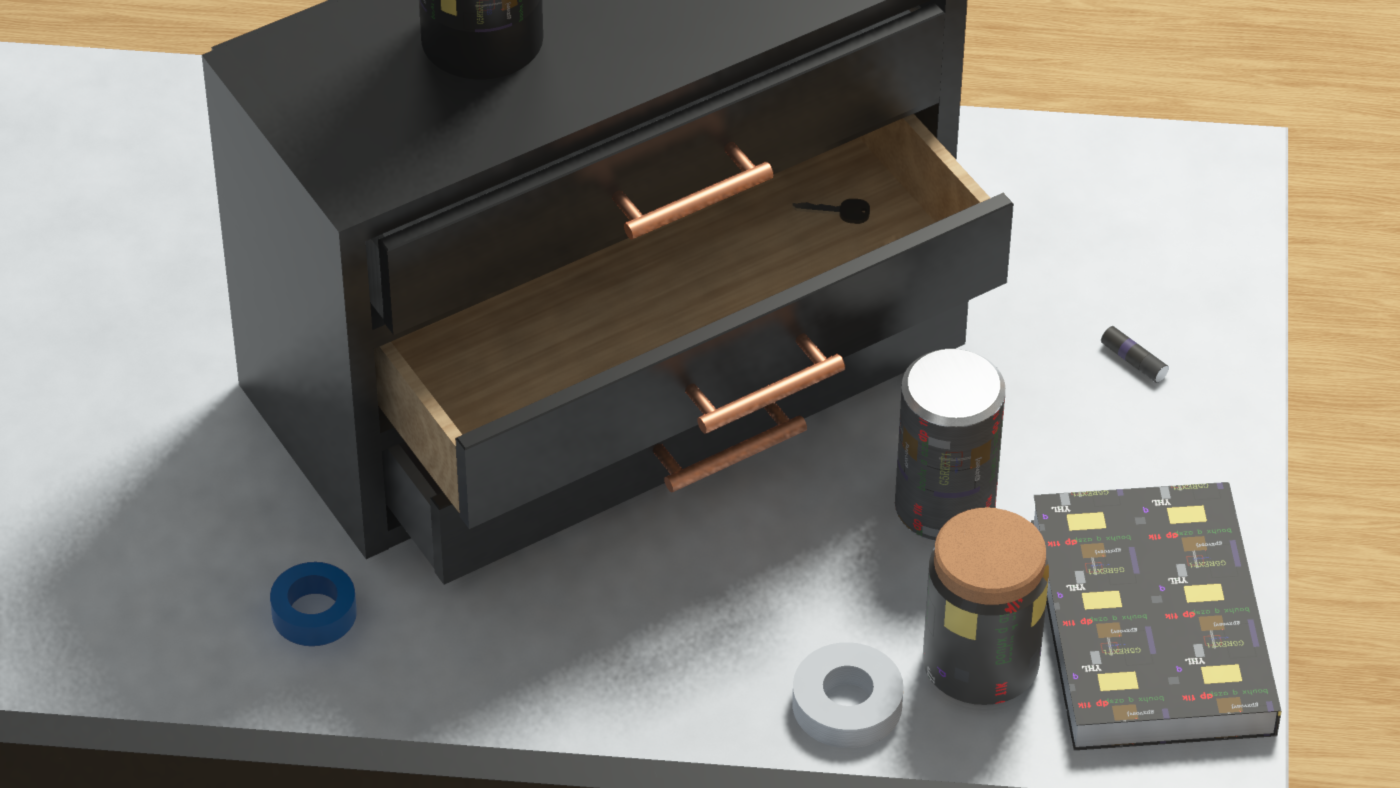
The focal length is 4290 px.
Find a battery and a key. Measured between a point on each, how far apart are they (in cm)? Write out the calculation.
Battery: pixel (1134, 354), depth ≈ 288.0 cm
Key: pixel (845, 210), depth ≈ 282.1 cm
Offset across the image ≈ 21.8 cm
Depth offset = 288.0 - 282.1 = 5.9 cm
Straight-line distance = sqrt(offset across the image^2 + depth offset^2) = sqrt(21.8^2 + 5.9^2) = 22.6 cm
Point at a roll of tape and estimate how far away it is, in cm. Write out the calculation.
Pixel: (309, 584)
Opposite edges: (271, 604), (355, 604)
Span in the image = 355 - 271 = 84 px
Physical span ≈ 5.3 cm
Distance = focal length * physical span / span in the image = 4290 * 5.3 / 84 = 270.7 cm
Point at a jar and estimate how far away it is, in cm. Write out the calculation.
Pixel: (985, 606)
Opposite edges: (979, 704), (993, 508)
Span in the image = sqrt((993 - 979)^2 + (704 - 508)^2) = 196 px
Physical span ≈ 12.8 cm
Distance = focal length * physical span / span in the image = 4290 * 12.8 / 196 = 280.2 cm
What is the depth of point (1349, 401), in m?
4.008
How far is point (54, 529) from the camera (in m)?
2.790
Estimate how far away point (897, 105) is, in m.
2.743
